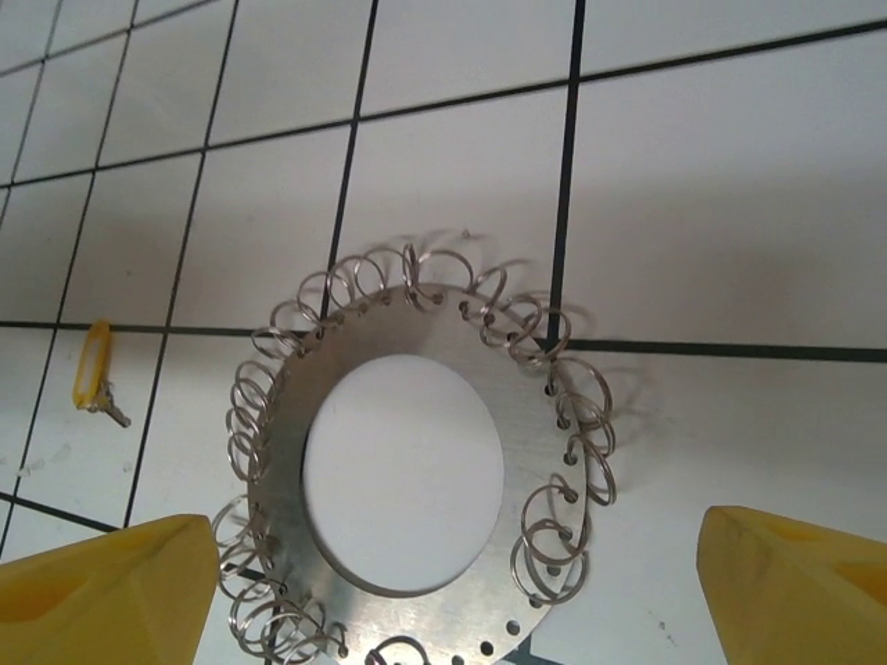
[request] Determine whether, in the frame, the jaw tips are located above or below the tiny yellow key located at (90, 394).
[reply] below
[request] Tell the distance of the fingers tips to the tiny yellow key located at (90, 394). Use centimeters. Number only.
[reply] 26.9
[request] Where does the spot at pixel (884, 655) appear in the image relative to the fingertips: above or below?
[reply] below
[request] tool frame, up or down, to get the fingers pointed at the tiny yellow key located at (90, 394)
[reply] down
